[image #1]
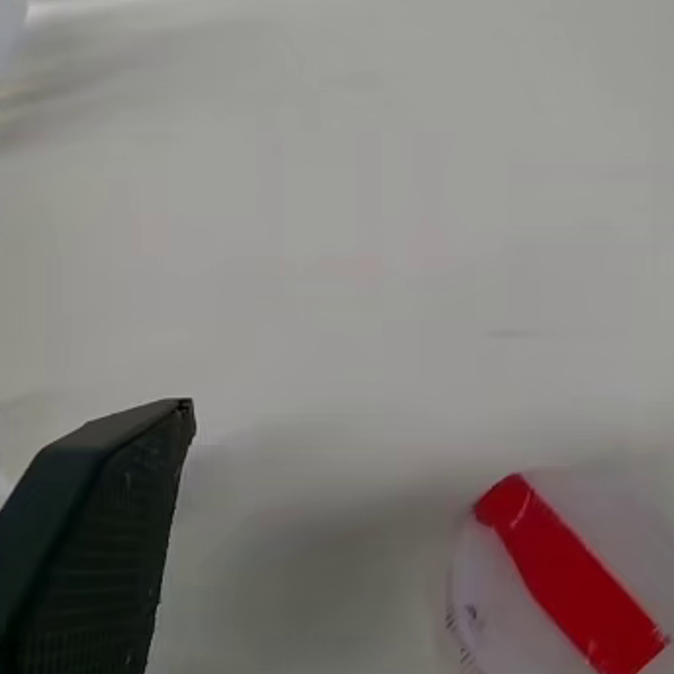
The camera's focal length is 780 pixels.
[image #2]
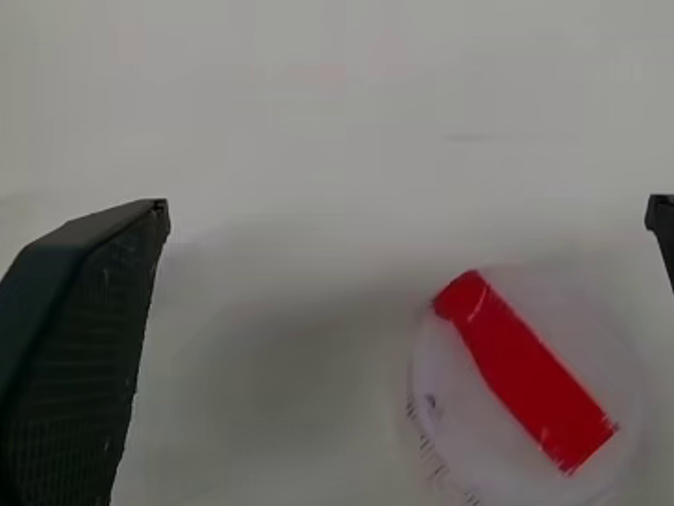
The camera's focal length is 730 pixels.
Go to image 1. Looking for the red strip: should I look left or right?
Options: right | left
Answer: right
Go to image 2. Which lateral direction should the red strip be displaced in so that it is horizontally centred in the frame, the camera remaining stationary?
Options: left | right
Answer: left
